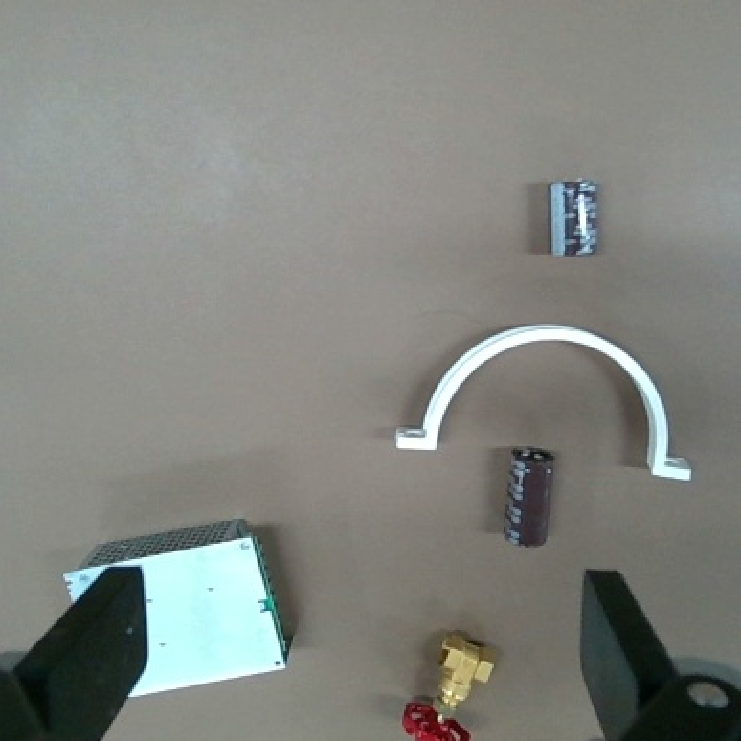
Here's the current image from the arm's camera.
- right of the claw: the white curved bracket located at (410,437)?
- Yep
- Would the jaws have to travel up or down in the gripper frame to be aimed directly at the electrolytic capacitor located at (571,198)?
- Up
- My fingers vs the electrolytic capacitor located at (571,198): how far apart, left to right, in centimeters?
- Right 11.1 centimeters
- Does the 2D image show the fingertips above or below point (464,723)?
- Above
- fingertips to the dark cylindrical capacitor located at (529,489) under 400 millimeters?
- Yep
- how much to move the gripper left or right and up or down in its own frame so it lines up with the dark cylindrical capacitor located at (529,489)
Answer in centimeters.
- Right 8.9 centimeters and down 7.3 centimeters
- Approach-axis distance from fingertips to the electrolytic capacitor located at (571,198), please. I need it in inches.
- 12.3 inches
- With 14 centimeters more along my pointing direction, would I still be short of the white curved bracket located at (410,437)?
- Yep
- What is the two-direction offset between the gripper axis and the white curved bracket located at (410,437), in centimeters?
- Right 1.0 centimeters and down 3.8 centimeters
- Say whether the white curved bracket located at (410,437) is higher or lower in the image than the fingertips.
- Higher
